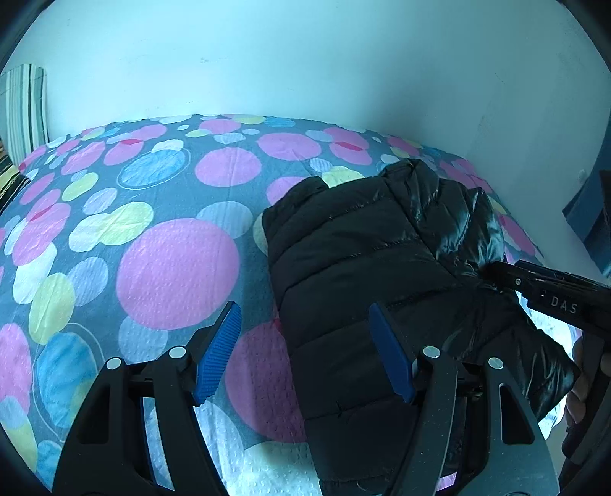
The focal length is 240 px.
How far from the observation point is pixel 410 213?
179 millimetres

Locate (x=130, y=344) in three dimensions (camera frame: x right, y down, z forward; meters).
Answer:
(-0.176, 0.098, 0.170)

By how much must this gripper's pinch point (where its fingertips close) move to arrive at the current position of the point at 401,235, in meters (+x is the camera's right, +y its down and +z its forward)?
(0.073, -0.043, 0.042)

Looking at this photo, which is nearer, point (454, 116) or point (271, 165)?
point (271, 165)

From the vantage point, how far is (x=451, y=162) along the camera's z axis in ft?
2.465

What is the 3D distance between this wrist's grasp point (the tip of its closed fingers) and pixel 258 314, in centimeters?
12.0

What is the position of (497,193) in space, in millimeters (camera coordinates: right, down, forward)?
(762, -210, 705)

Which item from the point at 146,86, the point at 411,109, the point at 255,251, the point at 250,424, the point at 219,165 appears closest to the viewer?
the point at 250,424

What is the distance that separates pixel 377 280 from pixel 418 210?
2.83 inches

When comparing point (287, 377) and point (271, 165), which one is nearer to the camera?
point (287, 377)

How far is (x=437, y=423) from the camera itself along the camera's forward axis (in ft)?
0.130

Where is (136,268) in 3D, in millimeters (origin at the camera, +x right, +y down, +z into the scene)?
(-210, 28, 236)

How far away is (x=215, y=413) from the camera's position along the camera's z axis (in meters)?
0.148

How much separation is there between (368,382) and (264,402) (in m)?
0.104

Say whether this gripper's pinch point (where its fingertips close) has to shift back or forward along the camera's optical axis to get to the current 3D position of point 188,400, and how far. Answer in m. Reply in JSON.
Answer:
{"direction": "back", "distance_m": 0.079}

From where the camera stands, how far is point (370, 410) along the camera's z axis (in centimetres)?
10.5

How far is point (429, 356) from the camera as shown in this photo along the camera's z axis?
68 mm

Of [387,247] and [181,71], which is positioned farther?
[181,71]

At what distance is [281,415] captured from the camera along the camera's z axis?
16.1 cm

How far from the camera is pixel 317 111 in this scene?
2.250 feet

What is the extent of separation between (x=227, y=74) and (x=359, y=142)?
0.459m

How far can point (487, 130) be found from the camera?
2.331ft

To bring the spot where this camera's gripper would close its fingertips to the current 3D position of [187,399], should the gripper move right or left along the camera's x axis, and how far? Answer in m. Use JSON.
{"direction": "left", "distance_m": 0.035}

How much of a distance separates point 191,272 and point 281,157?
326 millimetres

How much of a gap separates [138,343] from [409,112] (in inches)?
37.69

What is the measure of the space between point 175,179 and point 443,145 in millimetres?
978

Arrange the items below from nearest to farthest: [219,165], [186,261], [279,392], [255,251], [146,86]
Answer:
[279,392], [186,261], [255,251], [219,165], [146,86]
